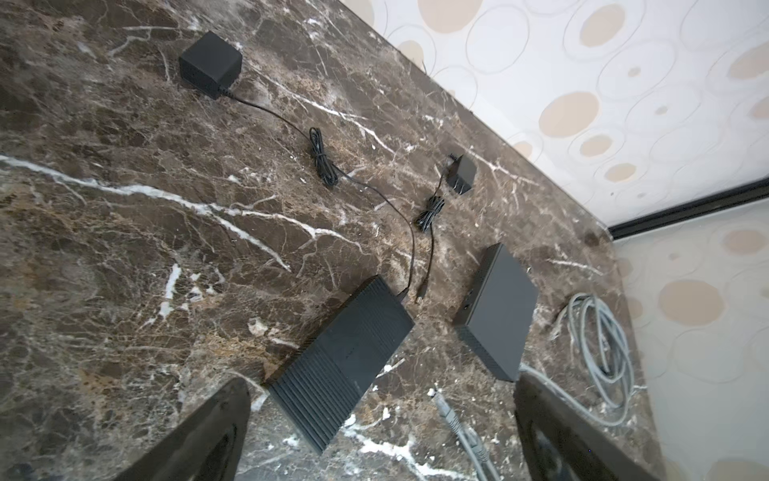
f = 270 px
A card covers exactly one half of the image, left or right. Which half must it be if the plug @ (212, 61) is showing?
right
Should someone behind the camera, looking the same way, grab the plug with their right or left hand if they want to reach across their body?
right
